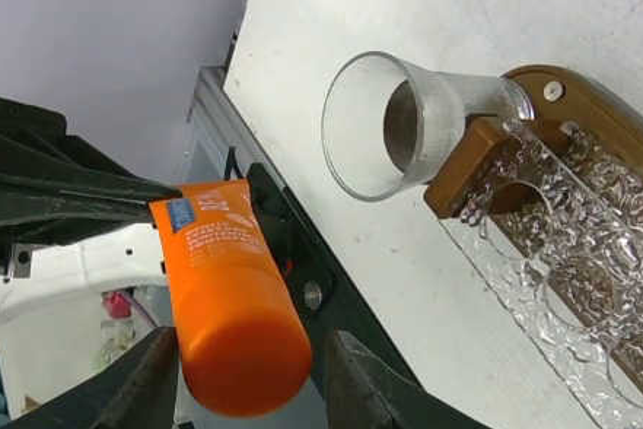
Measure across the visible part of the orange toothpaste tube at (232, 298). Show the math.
Real span ≈ 2.7 cm
Opposite edges: (172, 310), (285, 288)
Apparent span = √((285 − 172)² + (310 − 288)²) = 115 px
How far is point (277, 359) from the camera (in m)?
0.125
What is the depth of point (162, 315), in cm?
100.4
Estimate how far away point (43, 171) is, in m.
0.209
